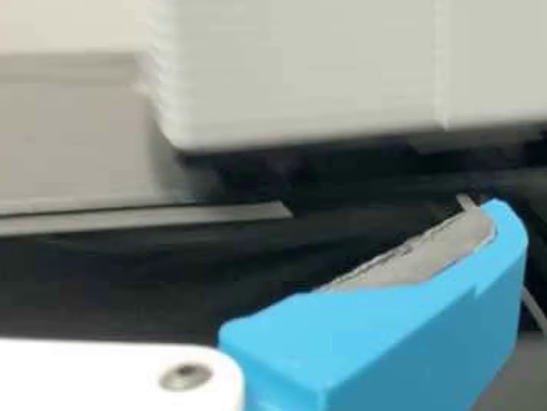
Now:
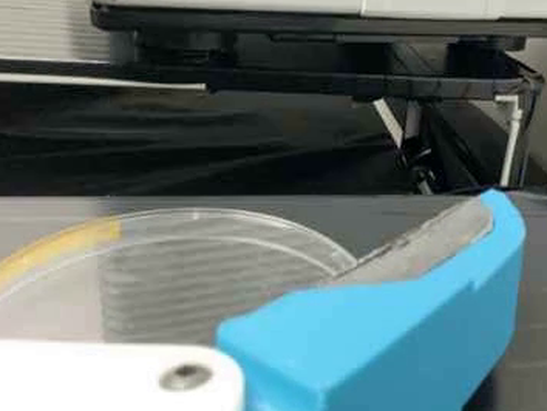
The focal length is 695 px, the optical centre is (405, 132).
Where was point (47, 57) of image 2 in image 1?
[131, 191]
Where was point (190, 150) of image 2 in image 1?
[270, 247]
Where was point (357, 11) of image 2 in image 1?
[432, 124]
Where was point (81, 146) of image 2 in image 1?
[165, 252]
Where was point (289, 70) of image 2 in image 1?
[367, 181]
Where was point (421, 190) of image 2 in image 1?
hidden
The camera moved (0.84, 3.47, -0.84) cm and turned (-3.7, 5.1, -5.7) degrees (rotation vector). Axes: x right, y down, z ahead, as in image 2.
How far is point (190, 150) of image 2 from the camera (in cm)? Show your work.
In image 1: (270, 247)
Lens distortion: small
Without the rotation = (270, 247) rotated by (3.7, -5.1, 5.7) degrees = (197, 186)
Parallax in y = 186 − 150 = 36 px
Pixels from centre = 186 − 132 = 54 px
Depth = (focal length × move down − pixels from centre × move ahead) ÷ parallax = (695 × 3.47 − 54 × (-0.84)) ÷ 36 = (2411.65 − (-45.36)) ÷ 36 = 2457.01 ÷ 36 = 68.3 cm
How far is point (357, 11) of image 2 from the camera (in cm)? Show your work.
In image 1: (432, 124)
Lens distortion: small
Without the rotation = (432, 124) rotated by (3.7, -5.1, 5.7) degrees = (373, 79)
Parallax in y = 79 − 11 = 68 px
Pixels from centre = 79 − 132 = -53 px
Depth = (focal length × move down − pixels from centre × move ahead) ÷ parallax = (695 × 3.47 − (-53) × (-0.84)) ÷ 68 = (2411.65 − 44.52) ÷ 68 = 2367.13 ÷ 68 = 34.8 cm
